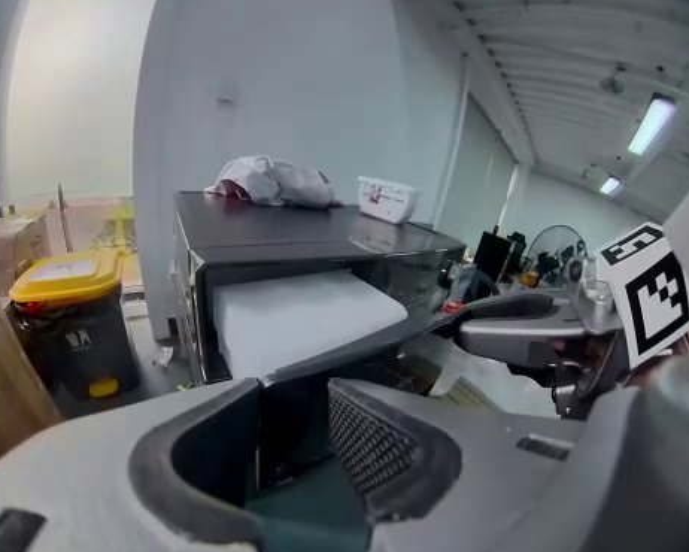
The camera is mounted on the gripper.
**How far does the camera sit from the spot at (191, 263) (inches)? Format: JSON**
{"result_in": 6.3}

**How far is it from the spot at (120, 217) over to the spot at (276, 170) (inches)? Format: JSON**
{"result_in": 41.4}

**In this image, which is closer: the spot at (120, 217) or the spot at (440, 120)? Format: JSON**
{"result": "spot at (120, 217)"}

